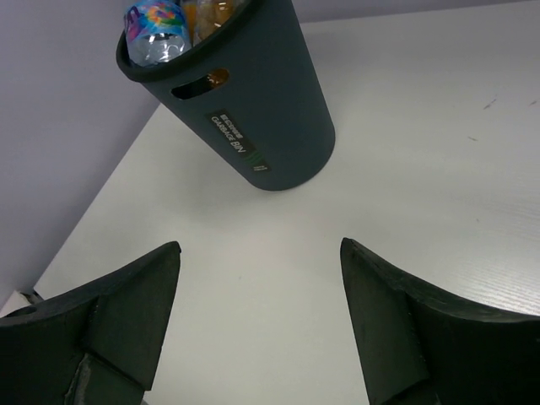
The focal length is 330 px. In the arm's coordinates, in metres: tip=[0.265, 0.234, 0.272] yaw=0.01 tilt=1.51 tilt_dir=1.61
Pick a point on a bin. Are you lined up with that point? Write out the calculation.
Bin: at (265, 120)
Where the gripper would land if lowered vertically: (375, 356)
Gap right in the picture ~ -0.046 m
Gap up in the picture ~ 0.215 m
Picture right, in the arm's axes = (cos(yaw), sin(yaw)) = (cos(0.01), sin(0.01)) = (1.000, 0.010)
Picture up, in the arm's axes = (-sin(yaw), cos(yaw)) = (-0.010, 1.000)
Move = gap right * picture right + gap up * picture up = -0.046 * (1.000, 0.010) + 0.215 * (-0.010, 1.000) = (-0.048, 0.215) m
Goal = tip + move = (0.265, 0.234) + (-0.048, 0.215) = (0.217, 0.449) m
Distance to move = sqrt((-0.048)**2 + 0.215**2) = 0.220 m
Lined up (within 0.02 m)? 0.220 >= 0.02, so no
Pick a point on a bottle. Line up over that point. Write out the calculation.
Bottle: at (156, 29)
Where the gripper would land if lowered vertically: (375, 356)
Gap right in the picture ~ -0.104 m
Gap up in the picture ~ 0.253 m
Picture right, in the arm's axes = (cos(yaw), sin(yaw)) = (cos(0.01), sin(0.01)) = (1.000, 0.010)
Picture up, in the arm's axes = (-sin(yaw), cos(yaw)) = (-0.010, 1.000)
Move = gap right * picture right + gap up * picture up = -0.104 * (1.000, 0.010) + 0.253 * (-0.010, 1.000) = (-0.107, 0.252) m
Goal = tip + move = (0.265, 0.234) + (-0.107, 0.252) = (0.158, 0.486) m
Distance to move = sqrt((-0.107)**2 + 0.252**2) = 0.274 m
Lined up to begin with (within 0.02 m)? 0.274 >= 0.02, so no
